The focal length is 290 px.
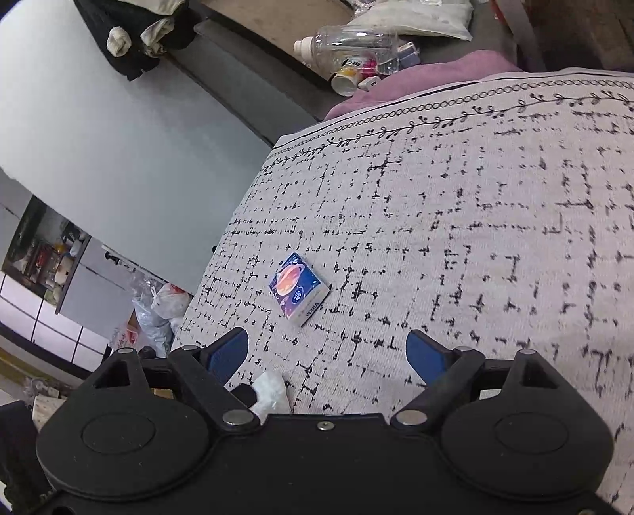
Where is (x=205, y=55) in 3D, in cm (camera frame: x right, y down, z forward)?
(-53.6, -92.2, 100.3)

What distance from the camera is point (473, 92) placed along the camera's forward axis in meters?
0.267

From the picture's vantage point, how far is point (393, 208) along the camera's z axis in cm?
28.4

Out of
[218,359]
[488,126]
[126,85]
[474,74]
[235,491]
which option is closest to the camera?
[235,491]

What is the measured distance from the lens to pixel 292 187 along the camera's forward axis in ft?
1.408

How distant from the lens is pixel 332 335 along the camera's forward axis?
0.867ft

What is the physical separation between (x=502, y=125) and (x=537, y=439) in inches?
11.02

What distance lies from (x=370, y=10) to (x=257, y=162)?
1.125m

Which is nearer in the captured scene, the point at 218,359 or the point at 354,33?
the point at 218,359

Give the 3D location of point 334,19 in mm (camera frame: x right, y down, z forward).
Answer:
(23, -652, 596)

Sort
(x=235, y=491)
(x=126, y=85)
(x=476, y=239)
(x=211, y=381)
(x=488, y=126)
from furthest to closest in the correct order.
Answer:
(x=126, y=85) > (x=488, y=126) > (x=476, y=239) > (x=211, y=381) > (x=235, y=491)

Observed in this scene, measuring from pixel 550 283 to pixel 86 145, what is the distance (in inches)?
60.78

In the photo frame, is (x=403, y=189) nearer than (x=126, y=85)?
Yes

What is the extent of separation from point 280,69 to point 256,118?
90.8 centimetres

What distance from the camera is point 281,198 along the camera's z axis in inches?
17.21

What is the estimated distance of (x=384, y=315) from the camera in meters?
0.232

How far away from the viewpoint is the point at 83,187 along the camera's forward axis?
0.962 meters

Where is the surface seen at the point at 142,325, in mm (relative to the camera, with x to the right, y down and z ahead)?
(-1043, 366, 1419)

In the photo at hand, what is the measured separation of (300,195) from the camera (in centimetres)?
40.7

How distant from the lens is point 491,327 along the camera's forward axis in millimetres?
165

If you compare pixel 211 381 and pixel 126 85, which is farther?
pixel 126 85

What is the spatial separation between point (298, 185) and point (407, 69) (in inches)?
11.36

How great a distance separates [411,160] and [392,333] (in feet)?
0.606
